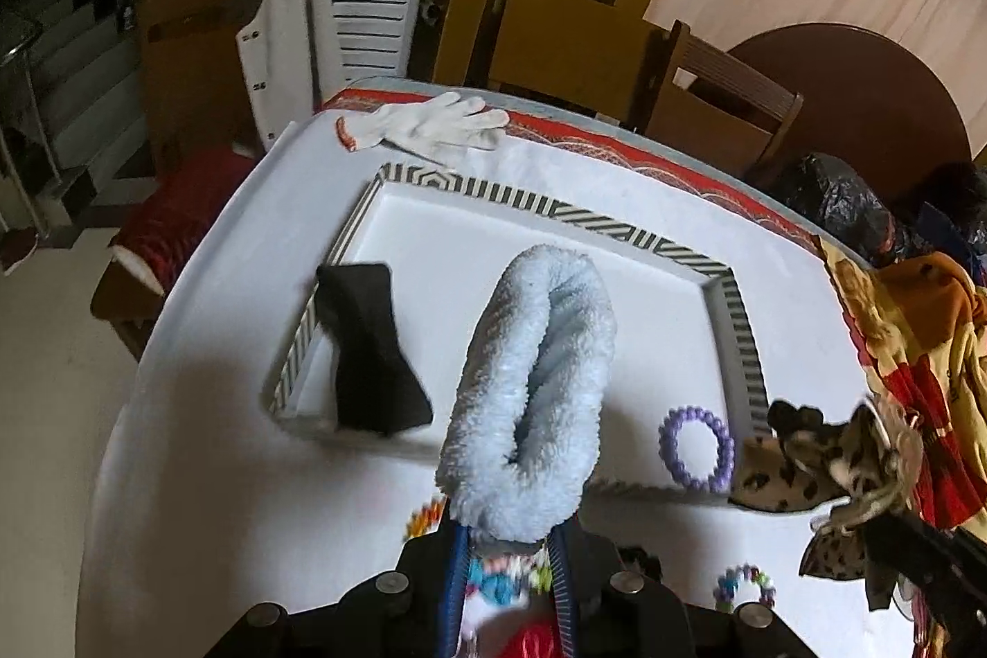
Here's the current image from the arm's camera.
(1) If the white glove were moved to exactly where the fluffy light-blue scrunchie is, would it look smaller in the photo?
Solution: no
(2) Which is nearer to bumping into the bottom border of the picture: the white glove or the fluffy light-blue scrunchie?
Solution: the fluffy light-blue scrunchie
